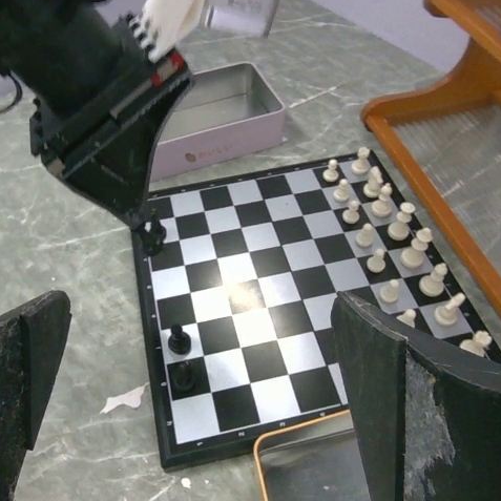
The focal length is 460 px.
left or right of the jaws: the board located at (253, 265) right
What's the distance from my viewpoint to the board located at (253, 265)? 43.1 cm
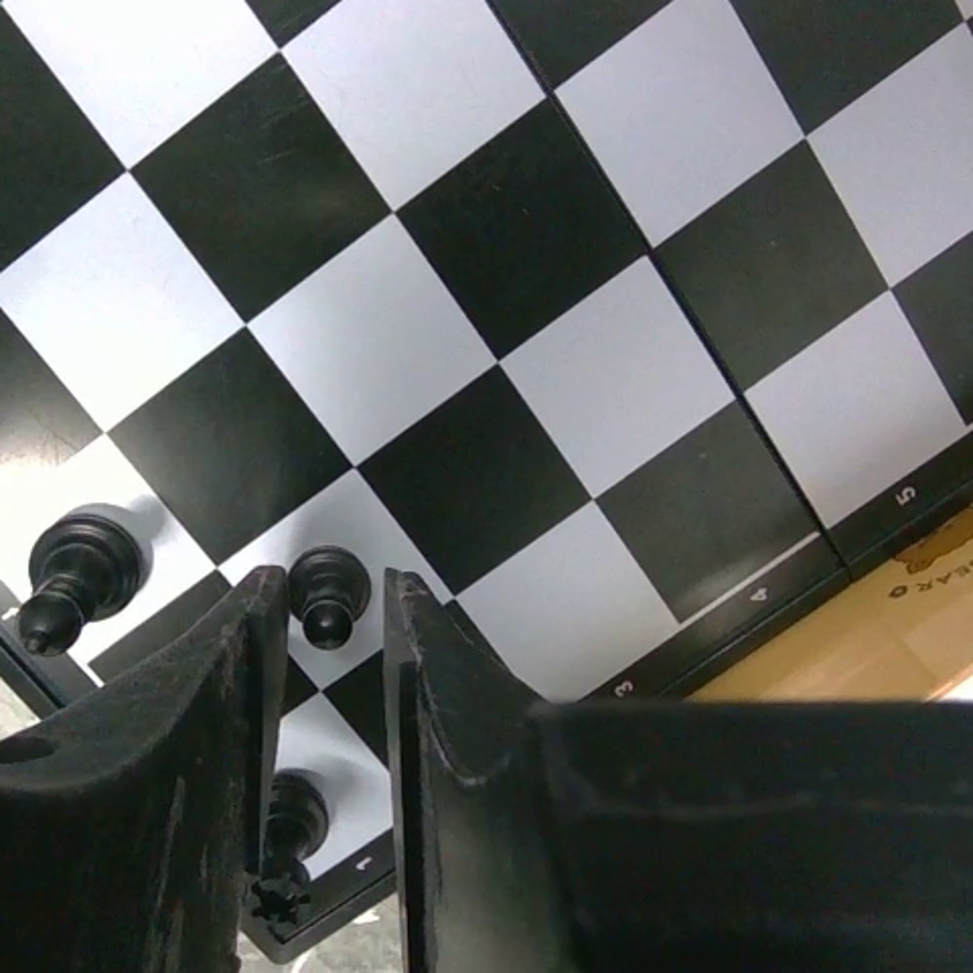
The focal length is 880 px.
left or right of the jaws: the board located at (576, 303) right
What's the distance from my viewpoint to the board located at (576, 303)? 15.4 cm
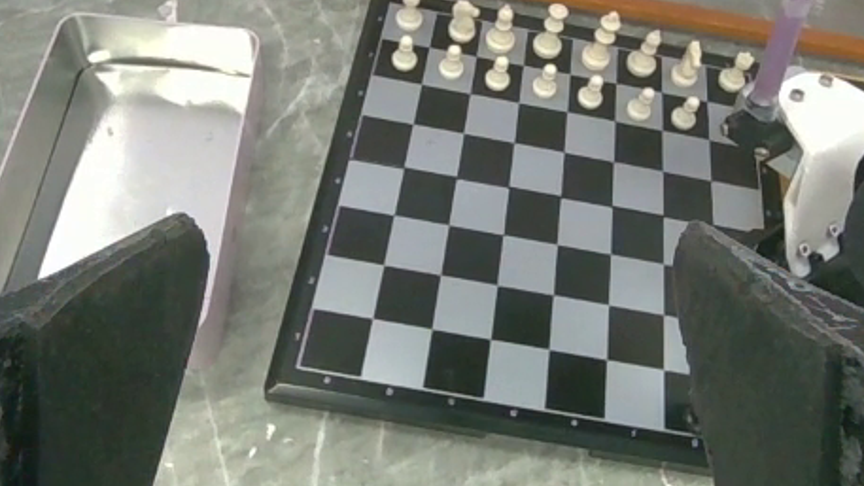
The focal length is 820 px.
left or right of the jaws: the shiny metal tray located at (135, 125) left
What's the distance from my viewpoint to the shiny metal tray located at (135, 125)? 49.5 cm
